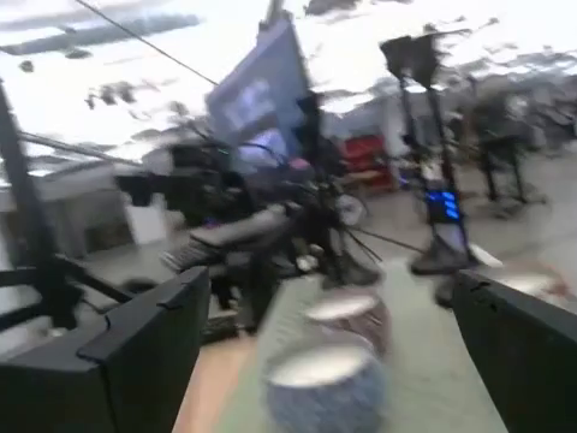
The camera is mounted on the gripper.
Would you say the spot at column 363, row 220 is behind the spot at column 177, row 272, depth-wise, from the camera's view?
yes

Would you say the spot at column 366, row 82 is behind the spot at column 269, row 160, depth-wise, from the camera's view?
yes

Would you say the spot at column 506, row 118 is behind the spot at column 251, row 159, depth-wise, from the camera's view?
yes

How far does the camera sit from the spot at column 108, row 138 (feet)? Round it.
Depth: 16 feet.

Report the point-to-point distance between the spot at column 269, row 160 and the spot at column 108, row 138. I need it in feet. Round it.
Looks like 14 feet.

